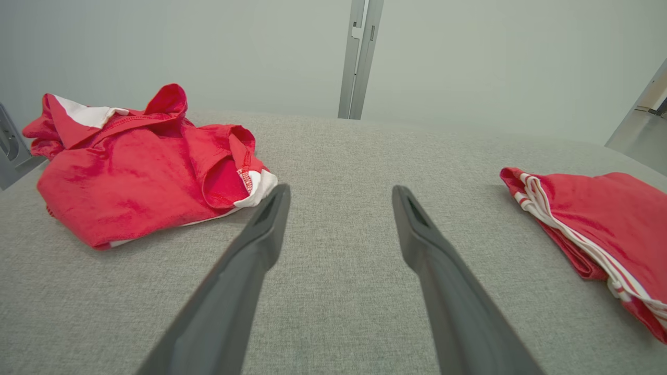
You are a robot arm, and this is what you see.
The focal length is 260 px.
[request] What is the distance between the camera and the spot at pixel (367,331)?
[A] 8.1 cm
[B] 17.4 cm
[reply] [B] 17.4 cm
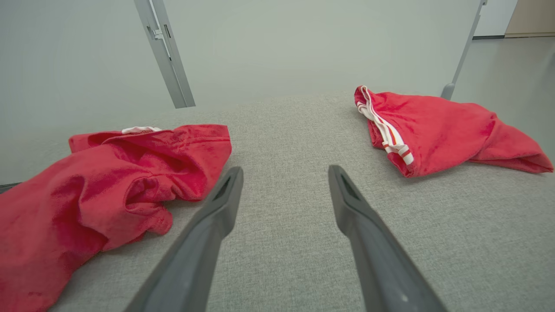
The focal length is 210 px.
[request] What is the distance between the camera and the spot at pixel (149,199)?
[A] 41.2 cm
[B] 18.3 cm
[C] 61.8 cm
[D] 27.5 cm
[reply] [B] 18.3 cm
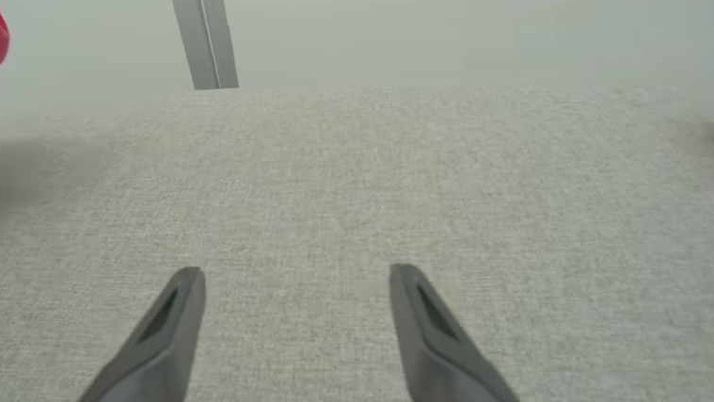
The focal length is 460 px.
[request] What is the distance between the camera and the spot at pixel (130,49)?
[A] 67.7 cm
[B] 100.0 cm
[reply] [A] 67.7 cm
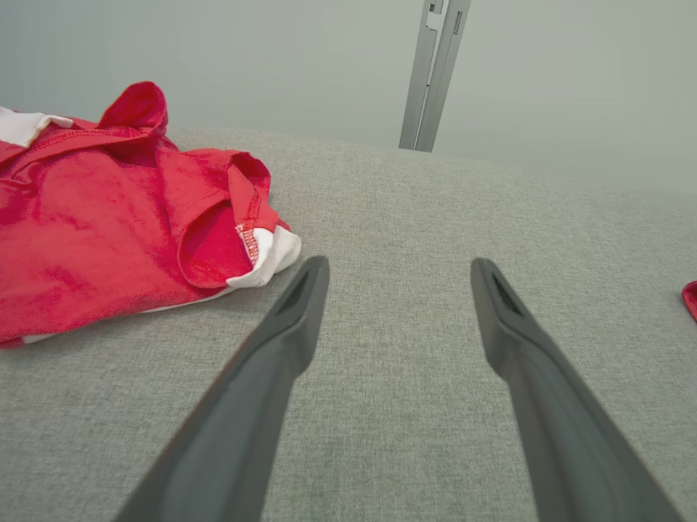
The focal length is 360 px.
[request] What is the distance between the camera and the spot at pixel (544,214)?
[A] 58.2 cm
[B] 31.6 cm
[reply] [B] 31.6 cm
